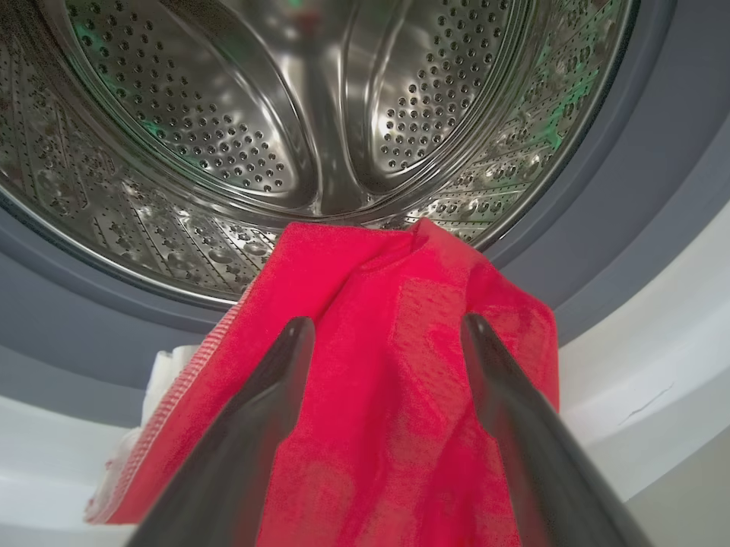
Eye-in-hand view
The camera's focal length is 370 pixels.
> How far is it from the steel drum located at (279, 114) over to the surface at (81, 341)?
approx 33.2 centimeters
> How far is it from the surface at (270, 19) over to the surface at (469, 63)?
approx 21.8 centimeters
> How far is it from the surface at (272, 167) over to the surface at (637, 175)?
approx 40.2 centimeters
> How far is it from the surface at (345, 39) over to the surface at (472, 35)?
approx 13.9 centimeters
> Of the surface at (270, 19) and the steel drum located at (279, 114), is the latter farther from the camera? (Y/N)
Y
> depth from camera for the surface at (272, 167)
It's about 46.4 centimeters away.
